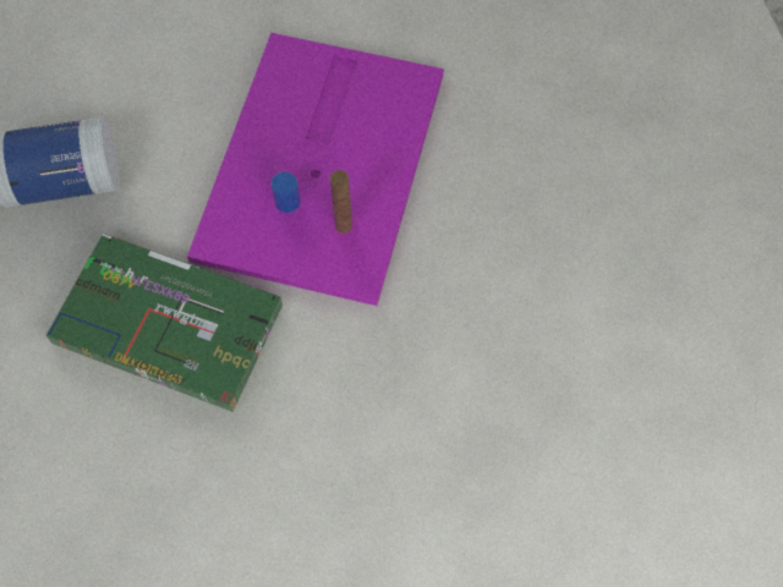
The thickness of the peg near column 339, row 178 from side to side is 1.2 cm.
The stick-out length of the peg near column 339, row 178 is 6.4 cm.
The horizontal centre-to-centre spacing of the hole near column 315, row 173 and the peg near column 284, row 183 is 2.9 cm.
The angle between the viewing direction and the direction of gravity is 24°.
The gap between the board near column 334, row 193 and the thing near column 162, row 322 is 0.7 cm.
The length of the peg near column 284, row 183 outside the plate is 2.6 cm.
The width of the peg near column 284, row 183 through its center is 1.8 cm.
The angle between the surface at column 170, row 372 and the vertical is 90°.
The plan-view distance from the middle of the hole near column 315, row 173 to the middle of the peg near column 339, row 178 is 4.6 cm.
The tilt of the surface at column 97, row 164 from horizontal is 46°.
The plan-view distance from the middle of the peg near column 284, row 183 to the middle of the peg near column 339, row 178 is 4.3 cm.
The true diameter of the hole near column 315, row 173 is 0.7 cm.
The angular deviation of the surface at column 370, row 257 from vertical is 90°.
